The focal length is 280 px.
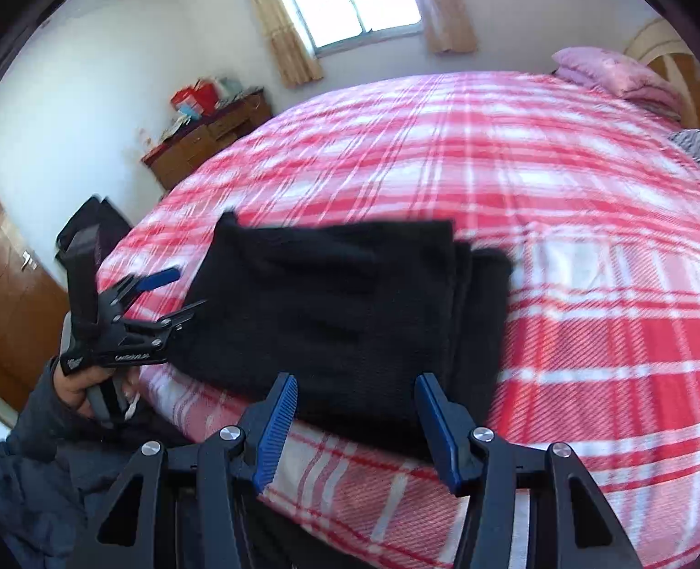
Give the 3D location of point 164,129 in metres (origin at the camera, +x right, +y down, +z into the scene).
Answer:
(-1.597, -1.373, 1.770)

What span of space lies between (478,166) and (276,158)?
17.62 inches

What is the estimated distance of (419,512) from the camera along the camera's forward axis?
96mm

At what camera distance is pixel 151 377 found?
25.9 centimetres

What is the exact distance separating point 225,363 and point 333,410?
0.322 ft

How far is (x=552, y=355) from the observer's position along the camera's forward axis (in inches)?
4.72

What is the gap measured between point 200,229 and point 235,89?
267.5cm

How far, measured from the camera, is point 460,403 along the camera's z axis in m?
0.121

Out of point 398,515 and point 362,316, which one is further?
point 362,316

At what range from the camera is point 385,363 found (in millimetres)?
144

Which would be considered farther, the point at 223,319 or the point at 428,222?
the point at 223,319

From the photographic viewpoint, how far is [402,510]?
0.333 ft

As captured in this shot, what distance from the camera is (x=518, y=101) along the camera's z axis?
48.8cm

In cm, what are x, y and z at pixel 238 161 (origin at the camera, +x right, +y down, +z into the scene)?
(-31.4, -35.4, 70.0)

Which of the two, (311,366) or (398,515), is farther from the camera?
(311,366)

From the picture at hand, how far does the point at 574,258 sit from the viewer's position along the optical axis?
15.1cm

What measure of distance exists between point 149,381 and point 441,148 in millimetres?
494

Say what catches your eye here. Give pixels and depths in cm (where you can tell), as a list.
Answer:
- wooden dresser (205, 136): 172.6 cm
- black bag (94, 219)
- pants (342, 310): 18.1 cm
